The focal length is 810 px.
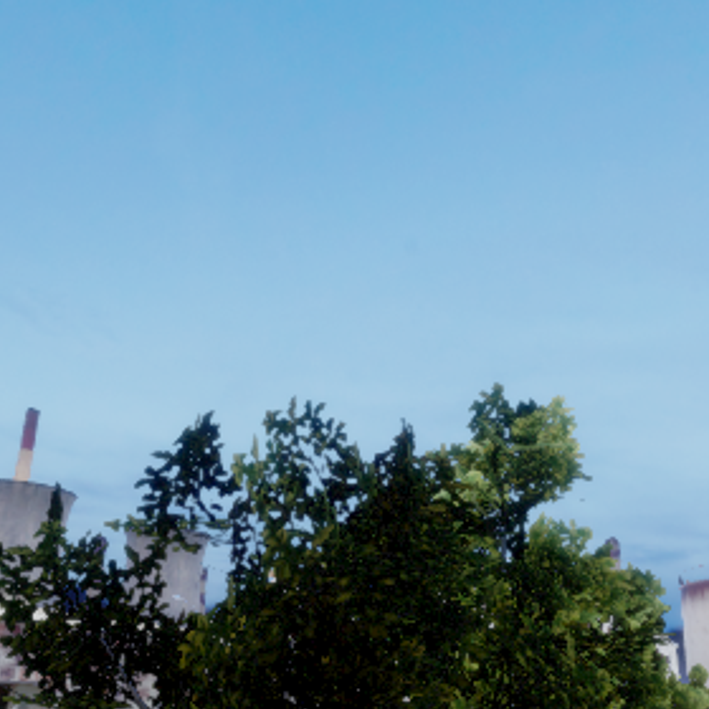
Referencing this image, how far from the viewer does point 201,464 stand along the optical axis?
26.6 ft

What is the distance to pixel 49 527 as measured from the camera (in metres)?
7.39

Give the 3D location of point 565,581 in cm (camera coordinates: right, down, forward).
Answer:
(354, 397, 1359)

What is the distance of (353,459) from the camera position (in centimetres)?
787

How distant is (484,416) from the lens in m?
16.1

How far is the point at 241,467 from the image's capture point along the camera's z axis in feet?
24.2

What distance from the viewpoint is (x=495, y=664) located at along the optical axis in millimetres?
7129

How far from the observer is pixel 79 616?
6.99 m

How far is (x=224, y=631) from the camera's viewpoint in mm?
5166

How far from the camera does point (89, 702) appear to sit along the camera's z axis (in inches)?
302
